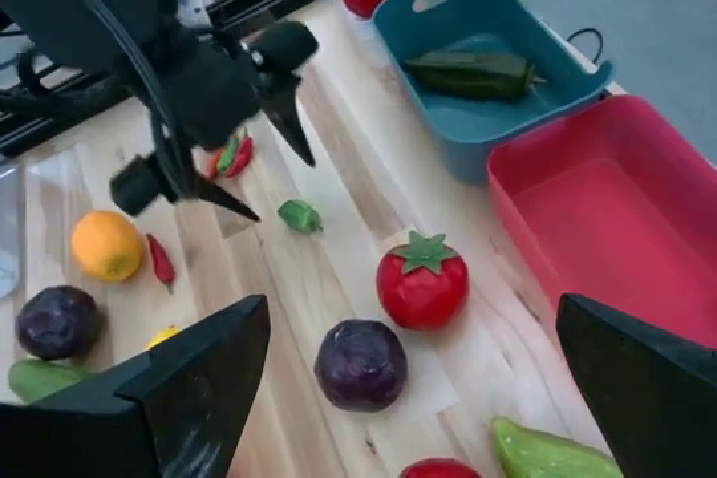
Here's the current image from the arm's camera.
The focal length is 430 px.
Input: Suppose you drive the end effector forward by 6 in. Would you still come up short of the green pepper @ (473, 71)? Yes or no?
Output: yes
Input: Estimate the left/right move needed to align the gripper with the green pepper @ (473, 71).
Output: Around 3.2 in to the right.
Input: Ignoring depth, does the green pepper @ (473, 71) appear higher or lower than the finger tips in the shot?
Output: In the shot, the green pepper @ (473, 71) appears higher than the finger tips.
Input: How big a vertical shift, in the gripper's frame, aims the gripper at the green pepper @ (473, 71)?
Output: 2.5 in up in the tool frame.
